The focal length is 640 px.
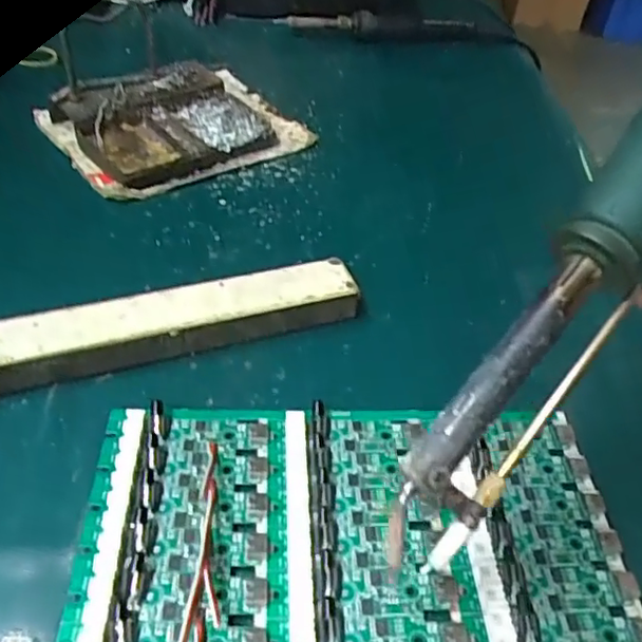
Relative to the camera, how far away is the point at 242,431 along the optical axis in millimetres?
258

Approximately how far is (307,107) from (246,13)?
19.2 cm

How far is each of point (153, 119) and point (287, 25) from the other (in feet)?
0.68

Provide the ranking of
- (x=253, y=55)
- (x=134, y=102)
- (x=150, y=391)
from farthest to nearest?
(x=253, y=55) → (x=134, y=102) → (x=150, y=391)

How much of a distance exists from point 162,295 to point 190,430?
68 mm

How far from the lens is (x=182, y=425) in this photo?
25.8 cm

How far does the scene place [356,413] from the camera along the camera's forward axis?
0.884ft

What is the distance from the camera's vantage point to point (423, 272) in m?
0.35

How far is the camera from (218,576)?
0.21 meters

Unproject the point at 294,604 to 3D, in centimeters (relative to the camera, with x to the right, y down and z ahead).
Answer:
(-0.9, 9.2, 20.9)

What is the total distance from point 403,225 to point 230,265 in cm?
10.7

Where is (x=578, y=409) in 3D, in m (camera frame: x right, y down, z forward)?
(0.107, 0.037, 0.268)

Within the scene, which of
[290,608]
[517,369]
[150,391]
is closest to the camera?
[517,369]

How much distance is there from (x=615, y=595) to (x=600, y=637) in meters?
0.02

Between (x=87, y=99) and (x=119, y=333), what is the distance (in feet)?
0.67

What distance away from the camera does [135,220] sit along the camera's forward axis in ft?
1.18

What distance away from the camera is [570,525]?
0.24 m

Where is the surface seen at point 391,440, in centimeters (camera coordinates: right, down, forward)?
(2.8, 4.8, 26.0)

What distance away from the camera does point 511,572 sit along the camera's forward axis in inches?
8.65

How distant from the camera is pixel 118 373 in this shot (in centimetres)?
27.8

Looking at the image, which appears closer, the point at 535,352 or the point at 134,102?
the point at 535,352

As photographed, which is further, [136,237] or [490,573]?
[136,237]

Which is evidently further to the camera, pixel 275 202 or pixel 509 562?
pixel 275 202
